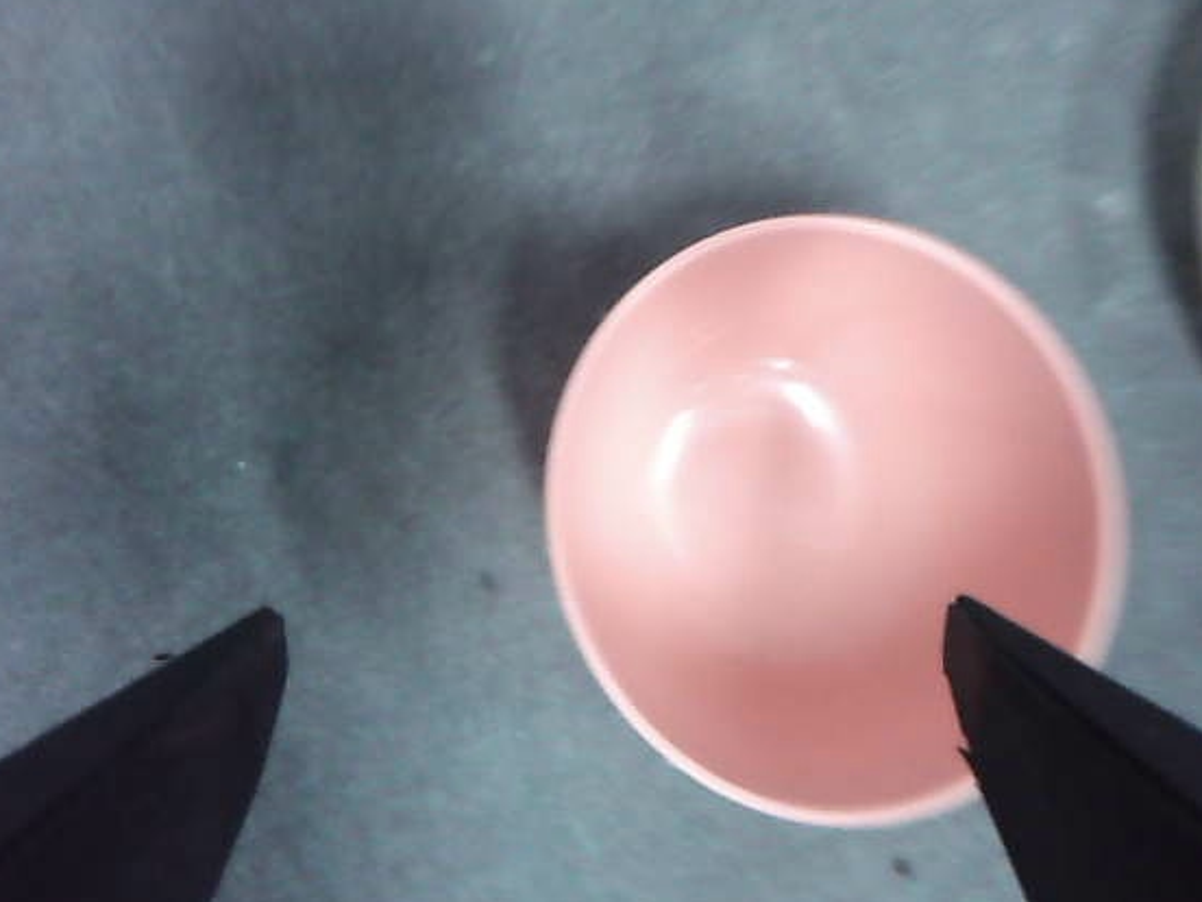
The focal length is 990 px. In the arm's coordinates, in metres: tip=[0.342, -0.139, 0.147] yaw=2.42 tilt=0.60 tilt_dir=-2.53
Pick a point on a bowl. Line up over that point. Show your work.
Bowl: at (832, 510)
Going straight down, the gripper lands at: (571, 626)
Gap right in the picture ≈ 0.072 m
Gap up in the picture ≈ 0.027 m
Picture right, in the arm's axes = (cos(yaw), sin(yaw)) = (cos(2.42), sin(2.42)) = (-0.751, 0.661)
Picture up, in the arm's axes = (-sin(yaw), cos(yaw)) = (-0.661, -0.751)
Move = gap right × picture right + gap up × picture up = 0.072 × (-0.751, 0.661) + 0.027 × (-0.661, -0.751) = (-0.072, 0.027) m
Goal = tip + move = (0.342, -0.139) + (-0.072, 0.027) = (0.270, -0.112) m
Distance to move = √((-0.072)² + 0.027²) = 0.077 m
Lined up already (within 0.02 m)? 0.077 ≥ 0.02, so no
